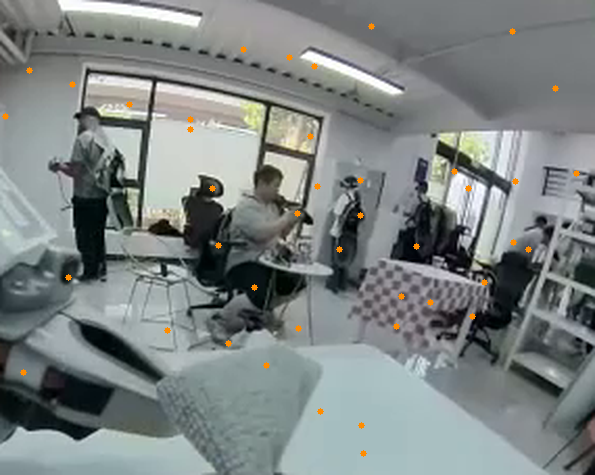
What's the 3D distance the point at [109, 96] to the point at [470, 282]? About 470 centimetres
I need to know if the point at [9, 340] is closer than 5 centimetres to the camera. No
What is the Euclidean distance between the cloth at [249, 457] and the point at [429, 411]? About 41 centimetres
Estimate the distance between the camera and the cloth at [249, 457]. About 8 centimetres
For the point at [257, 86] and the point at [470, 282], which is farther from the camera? The point at [257, 86]
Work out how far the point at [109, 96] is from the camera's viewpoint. About 381 centimetres
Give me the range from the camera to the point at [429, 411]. About 39 centimetres
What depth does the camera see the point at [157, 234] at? About 392 centimetres
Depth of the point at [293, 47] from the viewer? About 369 centimetres
